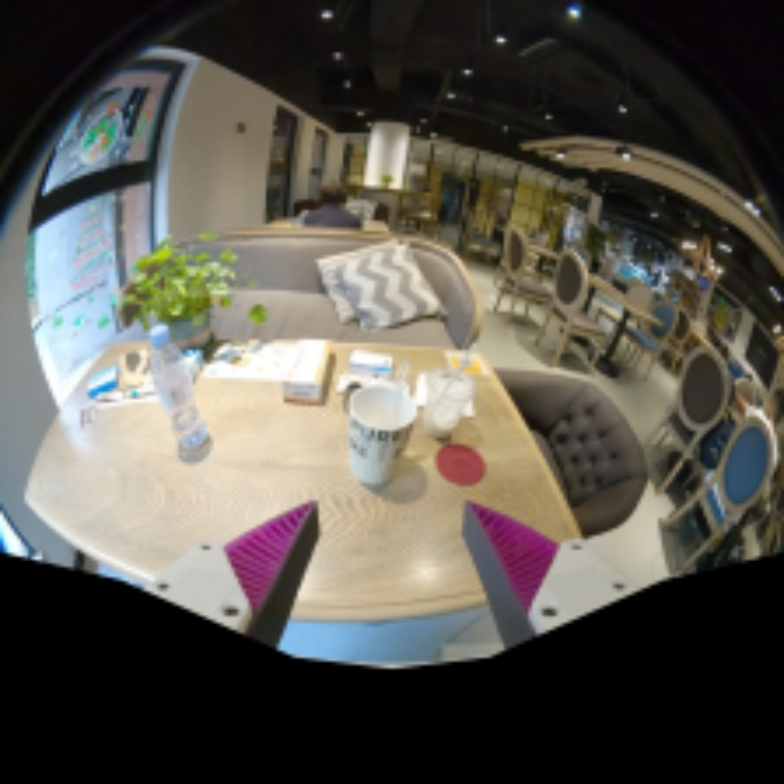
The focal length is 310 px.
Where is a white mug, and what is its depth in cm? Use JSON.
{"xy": [379, 432], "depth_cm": 37.2}
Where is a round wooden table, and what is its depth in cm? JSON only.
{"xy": [246, 491], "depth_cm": 40.0}
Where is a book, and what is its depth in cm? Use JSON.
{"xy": [288, 369], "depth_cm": 56.5}
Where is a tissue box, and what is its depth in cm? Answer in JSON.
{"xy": [372, 365], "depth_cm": 66.8}
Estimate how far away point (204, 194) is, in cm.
165.3
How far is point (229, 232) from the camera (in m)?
1.391
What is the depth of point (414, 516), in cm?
41.9
